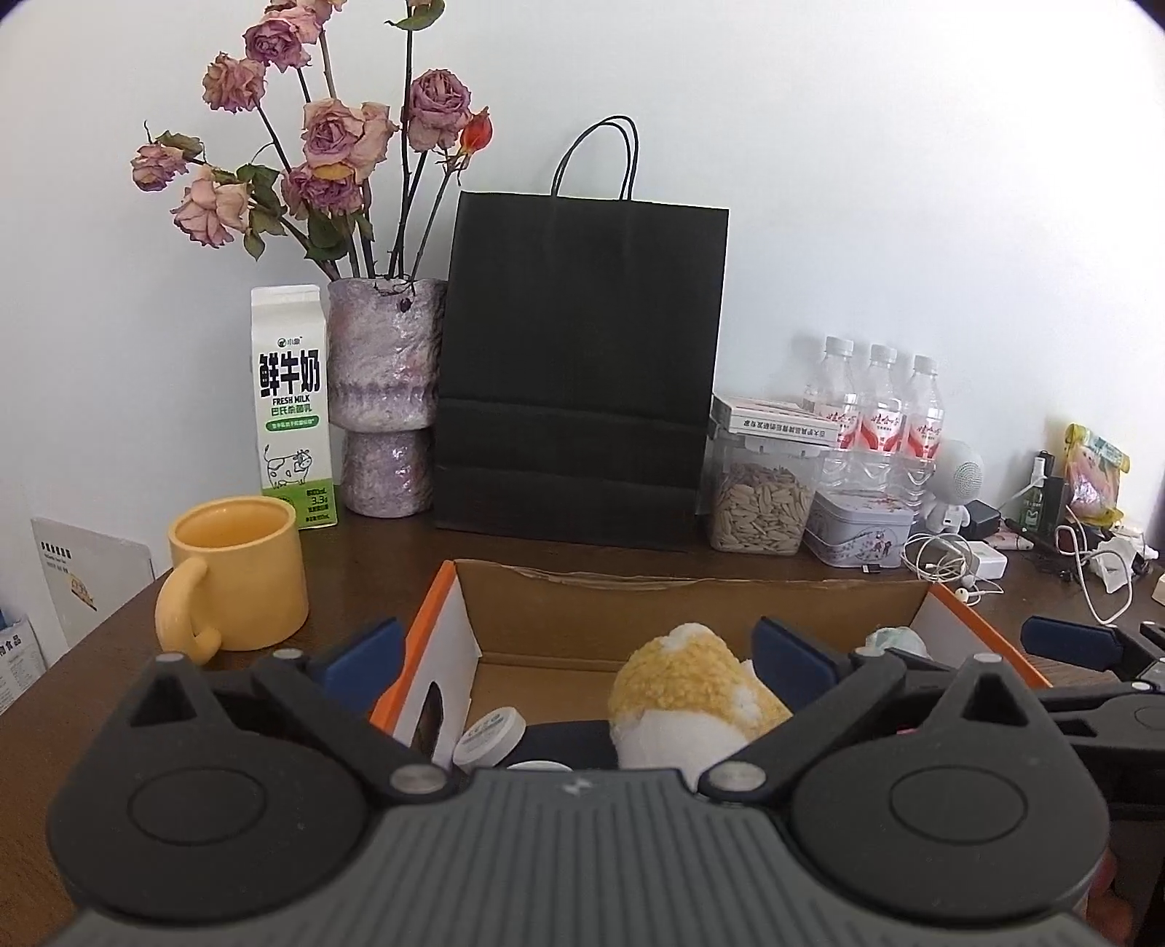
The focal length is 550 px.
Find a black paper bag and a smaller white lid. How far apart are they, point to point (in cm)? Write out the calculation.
Black paper bag: pixel (580, 310), depth ≈ 47.4 cm
Smaller white lid: pixel (495, 734), depth ≈ 23.1 cm
Offset in the image plane ≈ 27.6 cm
Depth offset = 47.4 - 23.1 = 24.3 cm
Distance = sqrt(offset in the image plane^2 + depth offset^2) = sqrt(27.6^2 + 24.3^2) = 36.8 cm
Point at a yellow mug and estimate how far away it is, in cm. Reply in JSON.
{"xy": [237, 586], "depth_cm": 28.4}
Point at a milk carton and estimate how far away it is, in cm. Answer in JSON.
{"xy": [289, 330], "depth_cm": 42.5}
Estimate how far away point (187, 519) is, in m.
0.308
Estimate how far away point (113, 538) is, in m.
0.683
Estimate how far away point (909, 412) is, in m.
0.557
